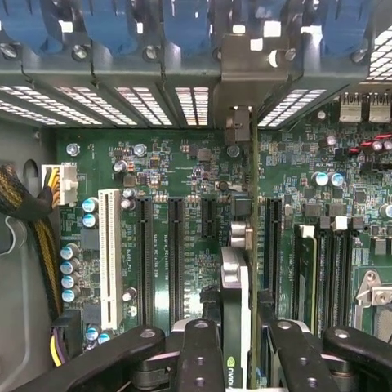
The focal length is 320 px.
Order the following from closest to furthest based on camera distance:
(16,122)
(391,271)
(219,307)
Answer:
1. (219,307)
2. (16,122)
3. (391,271)

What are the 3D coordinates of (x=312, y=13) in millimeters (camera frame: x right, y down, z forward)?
(33, -51, 88)

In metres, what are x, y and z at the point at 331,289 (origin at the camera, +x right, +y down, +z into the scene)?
(0.089, 0.061, 0.203)

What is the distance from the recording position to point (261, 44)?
0.305 ft

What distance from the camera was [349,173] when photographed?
0.659ft

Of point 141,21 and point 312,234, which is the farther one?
point 312,234

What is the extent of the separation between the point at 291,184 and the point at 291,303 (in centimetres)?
7.8

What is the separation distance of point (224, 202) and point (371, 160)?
0.324 feet

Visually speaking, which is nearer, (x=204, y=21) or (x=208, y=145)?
(x=204, y=21)

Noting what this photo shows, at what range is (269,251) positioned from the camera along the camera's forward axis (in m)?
0.202

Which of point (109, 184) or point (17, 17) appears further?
point (109, 184)

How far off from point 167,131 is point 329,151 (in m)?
0.104

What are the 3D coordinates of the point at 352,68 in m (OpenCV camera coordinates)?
(0.047, -0.039, 0.093)

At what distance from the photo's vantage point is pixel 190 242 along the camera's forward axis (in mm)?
207

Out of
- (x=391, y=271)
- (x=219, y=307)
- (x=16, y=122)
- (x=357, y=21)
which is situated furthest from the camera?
(x=391, y=271)

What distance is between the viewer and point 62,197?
0.186 m

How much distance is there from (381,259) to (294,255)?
0.058 m

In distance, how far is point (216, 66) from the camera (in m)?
0.095

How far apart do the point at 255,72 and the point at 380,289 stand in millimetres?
177

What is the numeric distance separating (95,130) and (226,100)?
11.1 centimetres

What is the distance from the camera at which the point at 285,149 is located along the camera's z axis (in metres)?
0.202

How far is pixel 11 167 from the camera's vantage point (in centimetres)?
14.8

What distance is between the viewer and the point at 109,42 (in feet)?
0.287
